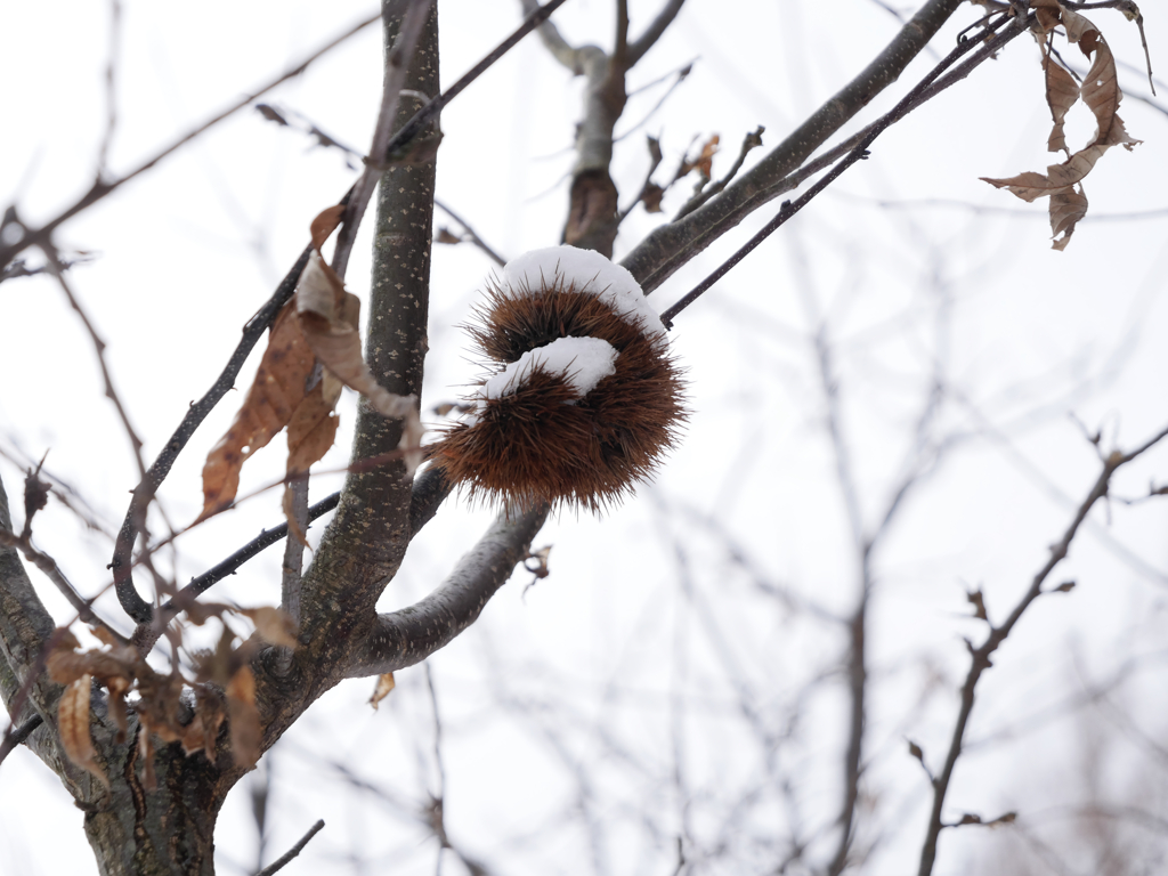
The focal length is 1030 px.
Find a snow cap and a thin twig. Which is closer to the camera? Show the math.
Snow cap: pixel (584, 281), depth ≈ 35.5 cm
Thin twig: pixel (184, 435), depth ≈ 26.0 cm
Depths: 26.0 < 35.5
Closer to the camera: thin twig
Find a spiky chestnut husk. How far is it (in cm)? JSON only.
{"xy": [554, 412], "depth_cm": 33.8}
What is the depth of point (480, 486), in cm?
35.6
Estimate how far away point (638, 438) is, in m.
0.358
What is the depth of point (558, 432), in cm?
33.9
